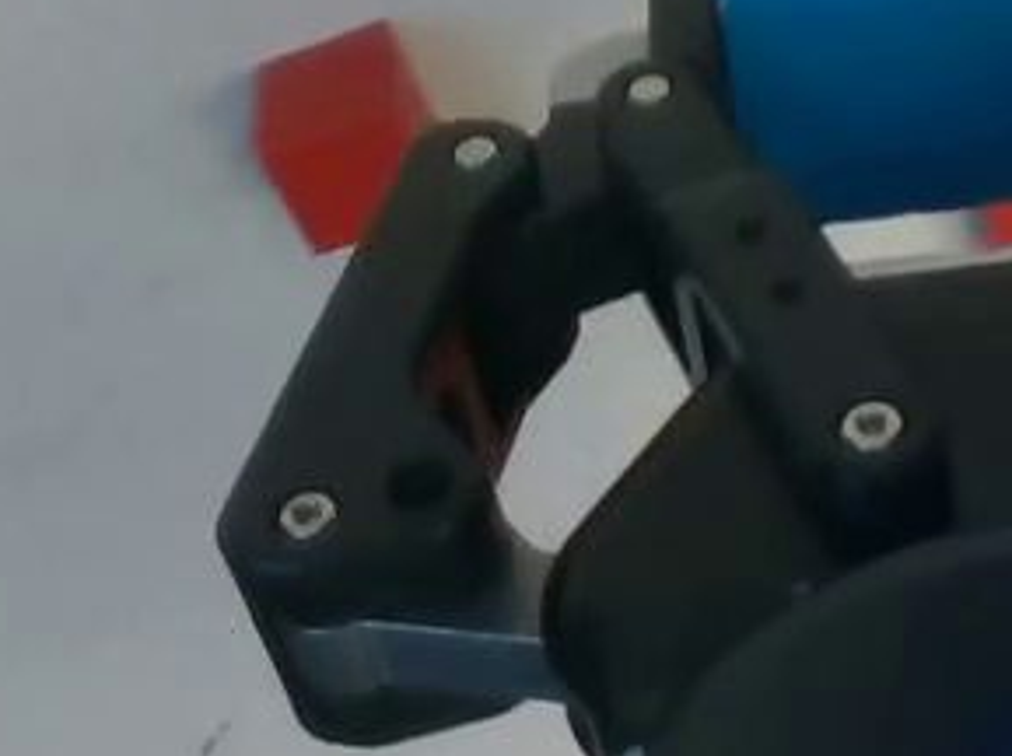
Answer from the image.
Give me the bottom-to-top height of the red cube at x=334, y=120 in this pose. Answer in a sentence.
I'd say 1.2 in.
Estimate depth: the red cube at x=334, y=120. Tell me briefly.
Estimated at 15.9 in.
